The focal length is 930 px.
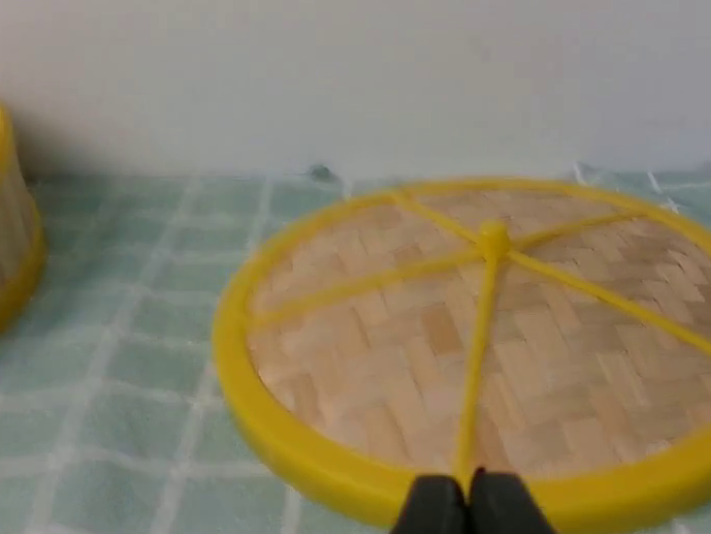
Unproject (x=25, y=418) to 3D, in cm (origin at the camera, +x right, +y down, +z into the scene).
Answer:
(-13.6, 6.3, 39.6)

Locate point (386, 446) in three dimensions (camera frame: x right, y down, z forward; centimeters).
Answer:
(1.1, 6.4, 33.2)

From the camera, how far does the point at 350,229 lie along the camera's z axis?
18.19 inches

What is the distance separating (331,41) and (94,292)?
190 mm

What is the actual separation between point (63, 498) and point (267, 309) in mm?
113

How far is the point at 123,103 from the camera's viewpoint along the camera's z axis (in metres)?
0.564

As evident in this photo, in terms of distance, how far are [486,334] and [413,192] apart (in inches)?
5.47

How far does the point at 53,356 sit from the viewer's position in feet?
1.412

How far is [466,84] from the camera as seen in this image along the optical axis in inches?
21.24

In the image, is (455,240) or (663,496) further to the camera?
(455,240)

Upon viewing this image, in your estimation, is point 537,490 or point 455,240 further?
point 455,240

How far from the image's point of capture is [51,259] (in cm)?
50.2

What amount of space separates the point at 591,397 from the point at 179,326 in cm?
20.1

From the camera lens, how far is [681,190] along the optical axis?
526mm

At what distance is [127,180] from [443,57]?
20.4 centimetres

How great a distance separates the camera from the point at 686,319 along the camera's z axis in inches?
14.98

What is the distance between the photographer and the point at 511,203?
47.1 centimetres

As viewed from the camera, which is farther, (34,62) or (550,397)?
(34,62)

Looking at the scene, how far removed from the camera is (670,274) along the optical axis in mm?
410

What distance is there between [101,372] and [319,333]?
0.333 feet

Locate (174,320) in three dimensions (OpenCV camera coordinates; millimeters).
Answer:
(-85, 26, 450)
